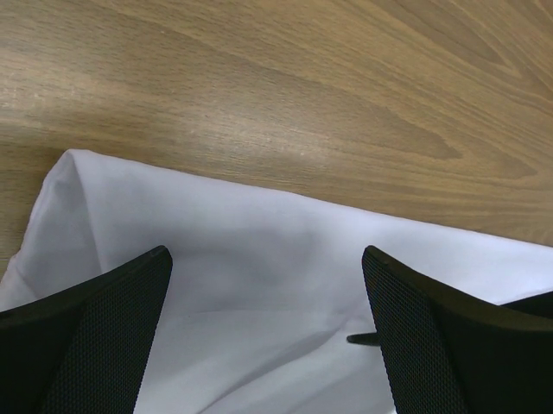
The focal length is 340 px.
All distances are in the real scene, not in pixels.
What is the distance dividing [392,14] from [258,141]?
0.383ft

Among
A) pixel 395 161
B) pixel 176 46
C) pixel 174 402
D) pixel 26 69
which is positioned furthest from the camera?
pixel 395 161

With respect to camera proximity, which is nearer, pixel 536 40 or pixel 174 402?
pixel 174 402

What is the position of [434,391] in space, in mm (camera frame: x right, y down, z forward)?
(38, 44, 81)

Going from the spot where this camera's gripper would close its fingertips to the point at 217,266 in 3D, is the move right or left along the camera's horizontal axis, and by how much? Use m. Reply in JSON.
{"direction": "left", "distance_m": 0.024}

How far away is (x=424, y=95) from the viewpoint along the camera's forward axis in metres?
0.23

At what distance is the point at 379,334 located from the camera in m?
0.12

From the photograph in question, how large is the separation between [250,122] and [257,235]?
56 millimetres

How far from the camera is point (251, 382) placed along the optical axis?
188 mm

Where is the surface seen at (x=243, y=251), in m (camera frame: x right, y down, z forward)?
(-0.018, 0.020, 0.170)

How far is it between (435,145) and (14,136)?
0.797ft

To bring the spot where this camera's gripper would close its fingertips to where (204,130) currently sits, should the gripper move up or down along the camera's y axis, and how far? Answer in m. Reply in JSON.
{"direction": "up", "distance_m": 0.056}

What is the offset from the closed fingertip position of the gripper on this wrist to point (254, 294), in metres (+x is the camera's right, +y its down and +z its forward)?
(-0.007, 0.026, 0.033)

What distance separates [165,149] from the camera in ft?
0.49

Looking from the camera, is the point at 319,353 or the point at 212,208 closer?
the point at 212,208

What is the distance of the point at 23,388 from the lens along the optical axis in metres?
0.07

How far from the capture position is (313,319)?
0.669ft

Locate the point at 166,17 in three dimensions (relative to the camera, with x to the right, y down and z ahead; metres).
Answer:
(-0.047, -0.081, 0.139)

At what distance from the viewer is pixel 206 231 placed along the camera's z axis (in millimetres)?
157

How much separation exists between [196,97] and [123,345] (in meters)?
0.10

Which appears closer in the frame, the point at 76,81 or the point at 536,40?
the point at 76,81

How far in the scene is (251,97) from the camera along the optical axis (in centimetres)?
16.5

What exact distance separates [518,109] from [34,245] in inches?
14.15

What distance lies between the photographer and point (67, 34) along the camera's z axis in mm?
124

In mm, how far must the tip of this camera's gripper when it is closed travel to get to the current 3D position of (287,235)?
34

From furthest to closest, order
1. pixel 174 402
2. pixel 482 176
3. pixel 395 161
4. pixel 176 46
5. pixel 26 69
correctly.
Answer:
1. pixel 482 176
2. pixel 395 161
3. pixel 174 402
4. pixel 176 46
5. pixel 26 69

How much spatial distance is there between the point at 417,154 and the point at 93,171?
0.20 metres
